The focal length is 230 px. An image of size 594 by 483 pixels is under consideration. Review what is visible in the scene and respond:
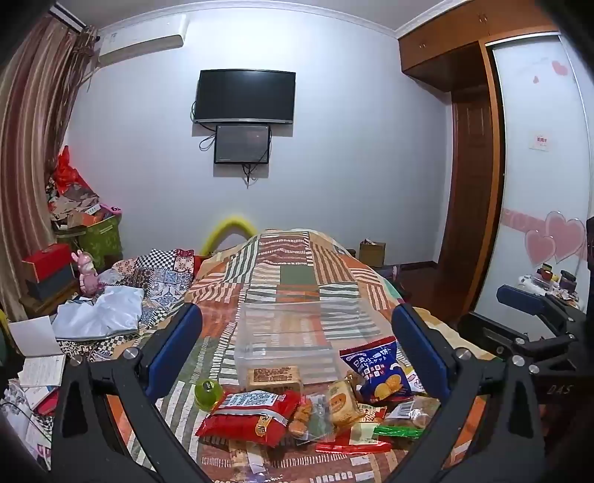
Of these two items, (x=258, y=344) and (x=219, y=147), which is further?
(x=219, y=147)

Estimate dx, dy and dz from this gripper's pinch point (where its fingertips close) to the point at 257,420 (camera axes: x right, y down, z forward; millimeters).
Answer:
(-41, 150, 47)

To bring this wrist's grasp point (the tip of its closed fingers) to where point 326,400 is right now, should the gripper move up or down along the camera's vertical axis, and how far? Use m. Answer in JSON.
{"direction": "down", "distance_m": 0.167}

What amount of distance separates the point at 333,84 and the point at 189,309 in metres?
1.976

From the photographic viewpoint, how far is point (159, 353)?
66mm

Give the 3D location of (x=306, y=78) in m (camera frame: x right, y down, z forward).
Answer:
(0.071, -1.284, 1.485)

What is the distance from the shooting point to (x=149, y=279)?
35.96 inches

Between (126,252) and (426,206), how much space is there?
2.879m

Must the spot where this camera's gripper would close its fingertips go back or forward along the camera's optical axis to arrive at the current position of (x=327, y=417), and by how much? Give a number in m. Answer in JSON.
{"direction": "forward", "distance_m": 0.072}

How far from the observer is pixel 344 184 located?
5.956 ft

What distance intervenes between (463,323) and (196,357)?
1.331 ft

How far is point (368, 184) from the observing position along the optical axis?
1.866 m

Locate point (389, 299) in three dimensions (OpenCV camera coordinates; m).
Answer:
(0.285, 0.185, 0.656)

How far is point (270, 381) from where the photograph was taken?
255 mm

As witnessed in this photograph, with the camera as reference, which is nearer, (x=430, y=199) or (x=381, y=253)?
(x=381, y=253)

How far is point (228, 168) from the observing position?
157.6cm

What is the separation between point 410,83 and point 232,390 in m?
2.560

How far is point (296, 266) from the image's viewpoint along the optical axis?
0.745 meters

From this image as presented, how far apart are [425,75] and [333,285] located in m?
2.257

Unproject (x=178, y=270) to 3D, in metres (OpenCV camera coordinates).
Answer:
(-0.585, 0.149, 1.006)

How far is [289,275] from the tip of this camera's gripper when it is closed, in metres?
0.572

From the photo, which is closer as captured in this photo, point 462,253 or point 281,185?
point 281,185

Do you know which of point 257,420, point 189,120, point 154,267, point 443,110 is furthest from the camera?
point 443,110

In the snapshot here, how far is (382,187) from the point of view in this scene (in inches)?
74.83

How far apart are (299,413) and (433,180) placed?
2.431 m

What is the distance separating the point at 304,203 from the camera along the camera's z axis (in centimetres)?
178.6

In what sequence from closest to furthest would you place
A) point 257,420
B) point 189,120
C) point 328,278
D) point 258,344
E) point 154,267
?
point 257,420
point 258,344
point 328,278
point 154,267
point 189,120
